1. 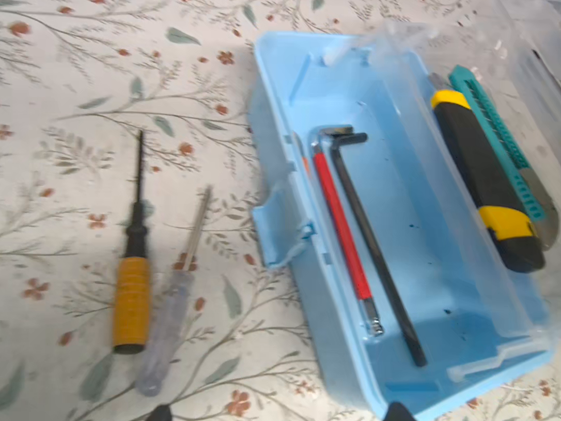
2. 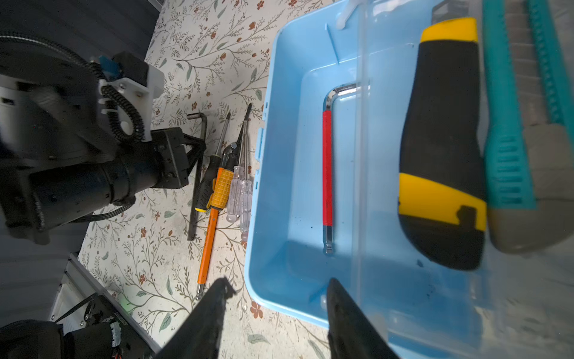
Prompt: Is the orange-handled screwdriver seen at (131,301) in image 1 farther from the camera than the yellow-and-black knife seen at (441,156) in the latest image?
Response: Yes.

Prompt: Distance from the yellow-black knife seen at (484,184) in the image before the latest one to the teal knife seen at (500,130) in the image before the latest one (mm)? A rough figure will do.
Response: Roughly 72 mm.

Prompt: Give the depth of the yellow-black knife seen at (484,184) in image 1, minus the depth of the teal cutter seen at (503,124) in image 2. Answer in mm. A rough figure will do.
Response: 137 mm.

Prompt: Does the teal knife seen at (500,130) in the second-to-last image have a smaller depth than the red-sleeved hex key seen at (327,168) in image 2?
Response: No.

